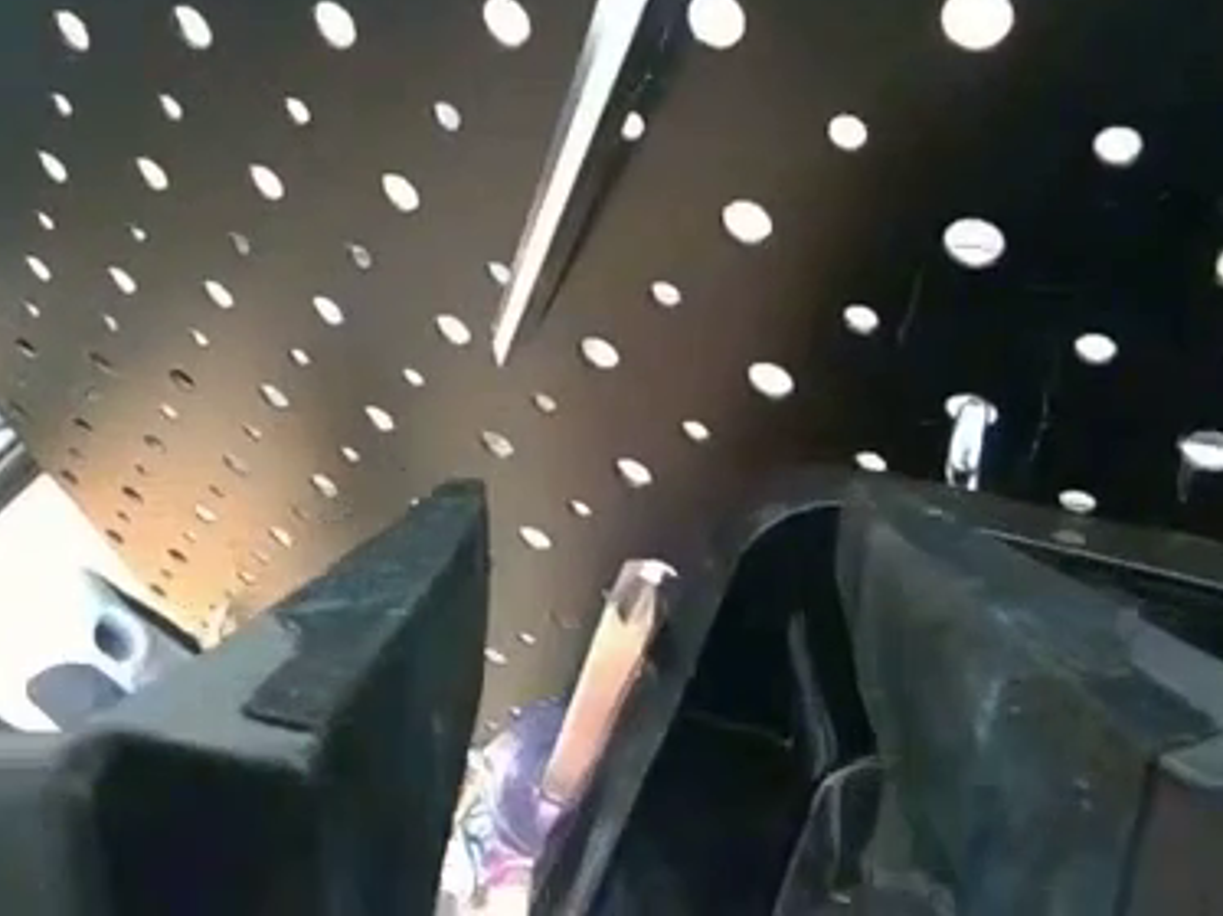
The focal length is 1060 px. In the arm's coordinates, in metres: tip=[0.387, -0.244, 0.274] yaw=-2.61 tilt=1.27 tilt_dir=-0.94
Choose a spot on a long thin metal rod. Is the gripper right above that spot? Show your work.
Long thin metal rod: at (596, 34)
Spot straight below the gripper: (714, 627)
Gap right in the picture ≈ 0.006 m (measured parallel to the ground, though from here the point appears left of the landing spot)
Gap up in the picture ≈ 0.020 m
Picture right, in the arm's axes = (cos(yaw), sin(yaw)) = (cos(-2.61), sin(-2.61)) = (-0.862, -0.507)
Picture up, in the arm's axes = (-sin(yaw), cos(yaw)) = (0.507, -0.862)
Move = gap right × picture right + gap up × picture up = 0.006 × (-0.862, -0.507) + 0.020 × (0.507, -0.862) = (0.005, -0.020) m
Goal = tip + move = (0.387, -0.244) + (0.005, -0.020) = (0.392, -0.264) m
Length of the move = √(0.005² + (-0.020)²) = 0.021 m
Lined up (within 0.02 m)? 0.021 ≥ 0.02, so no
